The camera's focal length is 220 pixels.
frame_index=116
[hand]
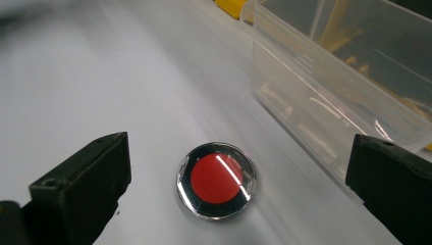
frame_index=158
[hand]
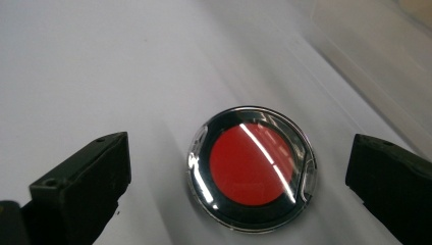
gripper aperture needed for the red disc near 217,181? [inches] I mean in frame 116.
A gripper closing on the red disc near 217,181 needs an opening of about 1.6 inches.

